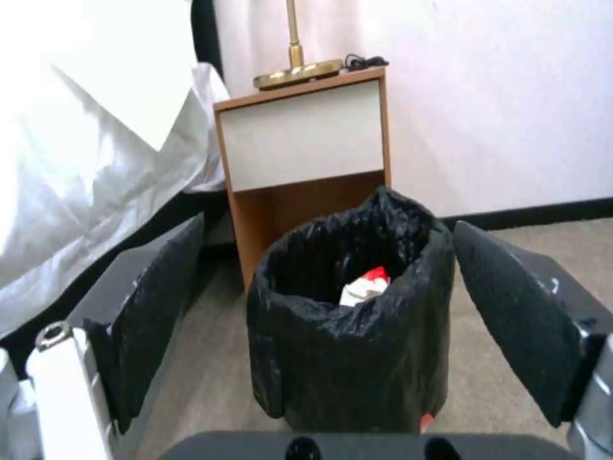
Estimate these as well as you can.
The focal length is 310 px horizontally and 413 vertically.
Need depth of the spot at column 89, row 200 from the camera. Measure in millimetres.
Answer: 408 mm.
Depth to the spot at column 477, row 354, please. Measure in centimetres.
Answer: About 62.9 cm.
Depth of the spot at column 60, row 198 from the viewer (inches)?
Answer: Roughly 14.3 in from the viewpoint.
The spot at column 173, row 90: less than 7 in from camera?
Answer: No
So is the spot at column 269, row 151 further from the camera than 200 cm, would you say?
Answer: No
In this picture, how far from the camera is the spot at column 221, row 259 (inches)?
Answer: Its depth is about 46.8 in.
